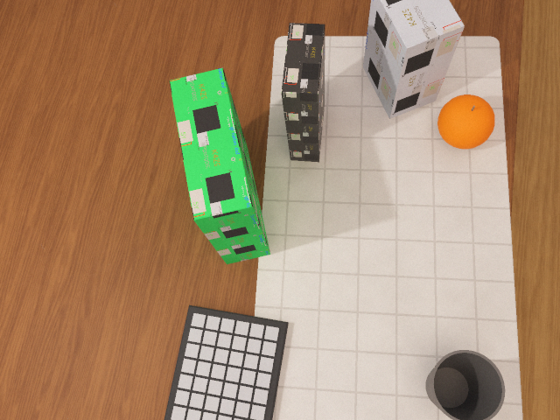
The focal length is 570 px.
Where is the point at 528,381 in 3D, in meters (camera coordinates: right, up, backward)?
(0.562, -0.390, -1.308)

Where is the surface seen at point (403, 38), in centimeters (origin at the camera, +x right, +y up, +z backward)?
(13.9, 19.3, -64.3)

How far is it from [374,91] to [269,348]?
39.0 cm

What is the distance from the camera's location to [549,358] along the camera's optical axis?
4.331 feet

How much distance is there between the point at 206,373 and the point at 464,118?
1.491 feet

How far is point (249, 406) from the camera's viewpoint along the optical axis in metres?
0.685

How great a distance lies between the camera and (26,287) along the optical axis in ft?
2.519

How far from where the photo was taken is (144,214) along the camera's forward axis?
31.02 inches

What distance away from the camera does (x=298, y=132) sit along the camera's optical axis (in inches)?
27.84

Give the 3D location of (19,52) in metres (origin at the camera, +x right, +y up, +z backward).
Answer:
(-0.411, 0.248, -0.886)

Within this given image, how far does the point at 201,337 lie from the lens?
0.717 metres

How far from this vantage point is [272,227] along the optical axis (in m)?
0.769

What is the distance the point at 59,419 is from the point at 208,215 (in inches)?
14.37

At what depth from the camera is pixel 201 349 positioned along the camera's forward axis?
0.709 meters

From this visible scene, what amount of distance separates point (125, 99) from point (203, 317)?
35.4cm

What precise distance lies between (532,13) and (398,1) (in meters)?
1.135

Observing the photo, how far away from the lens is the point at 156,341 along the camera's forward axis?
733 millimetres

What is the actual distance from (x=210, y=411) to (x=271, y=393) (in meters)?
0.078
